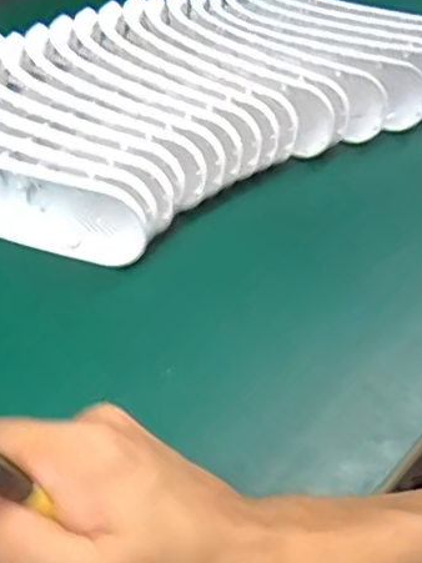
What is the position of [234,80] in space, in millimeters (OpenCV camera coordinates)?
(15, -137, 487)

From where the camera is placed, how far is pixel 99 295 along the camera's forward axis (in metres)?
0.41

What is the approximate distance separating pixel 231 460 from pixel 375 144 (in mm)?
296

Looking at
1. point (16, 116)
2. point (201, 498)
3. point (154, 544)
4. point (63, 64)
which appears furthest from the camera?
point (63, 64)

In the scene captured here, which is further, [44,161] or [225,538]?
[44,161]

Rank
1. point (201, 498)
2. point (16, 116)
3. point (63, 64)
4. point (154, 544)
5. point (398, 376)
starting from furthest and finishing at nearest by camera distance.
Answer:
point (63, 64) → point (16, 116) → point (398, 376) → point (201, 498) → point (154, 544)

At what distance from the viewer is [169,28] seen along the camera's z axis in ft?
1.74

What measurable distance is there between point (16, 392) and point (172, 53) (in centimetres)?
26.6

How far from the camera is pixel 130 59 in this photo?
502 mm

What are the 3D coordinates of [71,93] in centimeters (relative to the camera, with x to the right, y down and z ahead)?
(-9.3, -12.5, 46.8)

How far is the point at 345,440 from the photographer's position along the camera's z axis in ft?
1.14

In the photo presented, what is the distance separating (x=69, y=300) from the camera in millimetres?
408

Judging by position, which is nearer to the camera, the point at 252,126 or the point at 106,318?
the point at 106,318

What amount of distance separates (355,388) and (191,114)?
0.662 feet

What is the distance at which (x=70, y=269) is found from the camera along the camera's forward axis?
1.376 feet

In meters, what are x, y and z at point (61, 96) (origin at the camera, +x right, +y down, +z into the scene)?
(-0.098, -0.121, 0.462)

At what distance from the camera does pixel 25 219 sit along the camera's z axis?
1.422 feet

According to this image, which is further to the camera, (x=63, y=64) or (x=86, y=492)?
(x=63, y=64)

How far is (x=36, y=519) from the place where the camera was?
21.1 centimetres

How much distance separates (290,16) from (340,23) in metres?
0.04

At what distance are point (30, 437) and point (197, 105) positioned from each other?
0.29 meters

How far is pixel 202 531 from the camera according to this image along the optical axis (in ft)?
0.72

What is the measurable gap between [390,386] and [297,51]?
261mm
